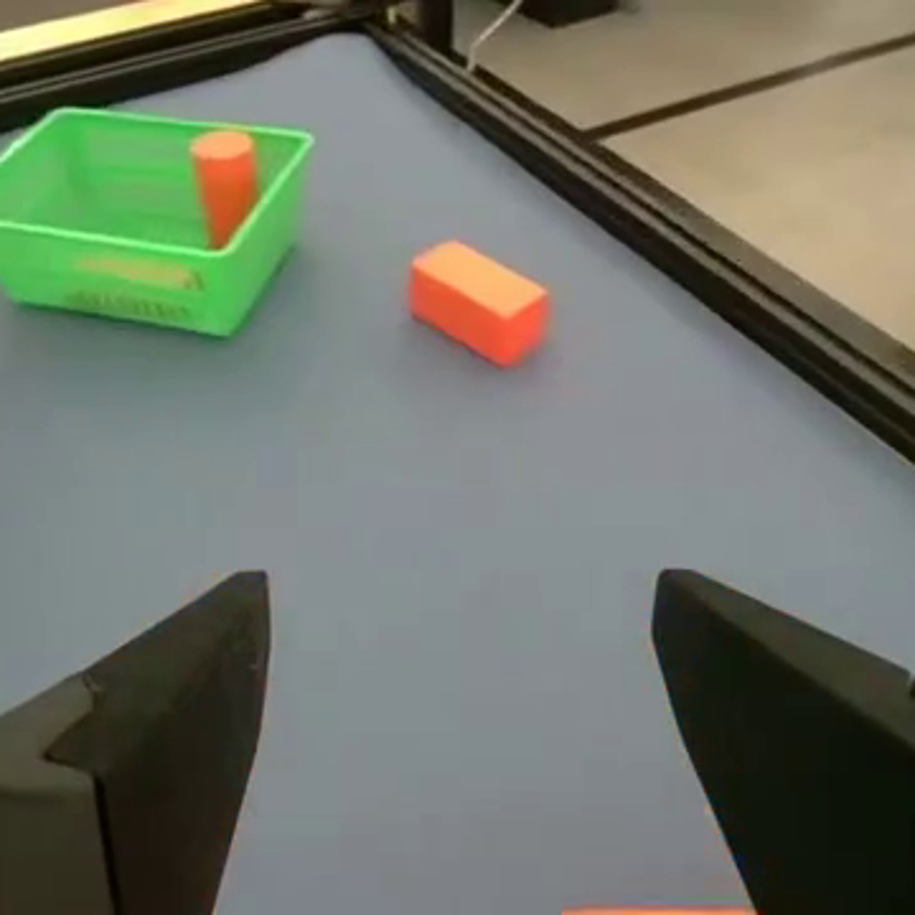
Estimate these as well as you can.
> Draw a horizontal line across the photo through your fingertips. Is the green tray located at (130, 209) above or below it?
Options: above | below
above
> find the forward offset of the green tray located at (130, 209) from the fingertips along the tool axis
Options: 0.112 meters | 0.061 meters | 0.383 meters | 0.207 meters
0.383 meters
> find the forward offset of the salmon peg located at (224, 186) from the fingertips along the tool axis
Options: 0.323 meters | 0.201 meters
0.323 meters
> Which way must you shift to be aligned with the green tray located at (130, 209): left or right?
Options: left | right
left
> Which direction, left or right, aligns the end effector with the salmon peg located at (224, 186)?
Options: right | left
left
